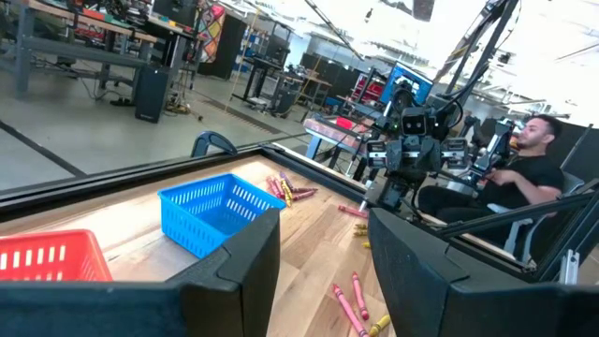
Q1. Determine the 3D coordinates of the crayon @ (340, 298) in the camera frame, defined as x right, y down, z forward, and express them in mm.
A1. (50, 163, 389)

